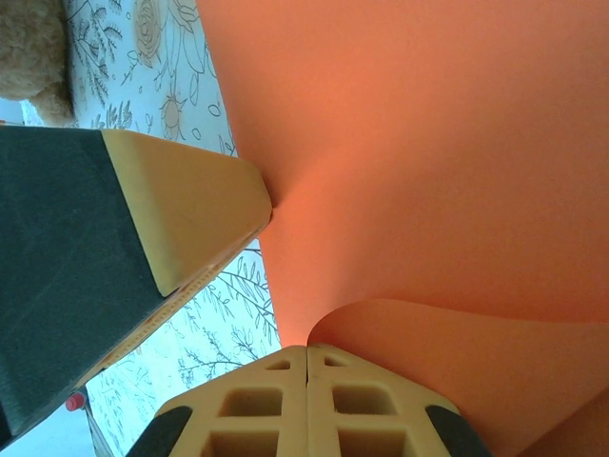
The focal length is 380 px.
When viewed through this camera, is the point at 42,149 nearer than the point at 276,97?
Yes

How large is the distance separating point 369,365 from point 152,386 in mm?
214

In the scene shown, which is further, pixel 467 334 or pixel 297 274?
pixel 297 274

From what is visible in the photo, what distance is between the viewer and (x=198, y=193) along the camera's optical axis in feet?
0.27

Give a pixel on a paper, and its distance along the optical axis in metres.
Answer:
(477, 363), 0.064 metres

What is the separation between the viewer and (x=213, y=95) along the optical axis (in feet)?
0.39

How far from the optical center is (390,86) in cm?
7.1

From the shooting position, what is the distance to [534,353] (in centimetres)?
5.8

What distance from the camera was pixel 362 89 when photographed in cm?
7.6

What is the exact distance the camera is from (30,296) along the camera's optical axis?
6.8cm

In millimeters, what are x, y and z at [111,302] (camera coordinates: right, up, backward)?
(-37, -14, -71)

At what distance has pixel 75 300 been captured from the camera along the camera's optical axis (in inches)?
2.75

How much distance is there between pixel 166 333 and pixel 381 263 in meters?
0.16

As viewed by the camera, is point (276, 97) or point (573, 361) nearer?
point (573, 361)

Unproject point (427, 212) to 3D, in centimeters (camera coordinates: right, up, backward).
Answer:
(2.3, 0.3, -7.1)

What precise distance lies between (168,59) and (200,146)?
0.118 feet

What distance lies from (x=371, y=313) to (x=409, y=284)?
1.1 cm

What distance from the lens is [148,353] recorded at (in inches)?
9.24
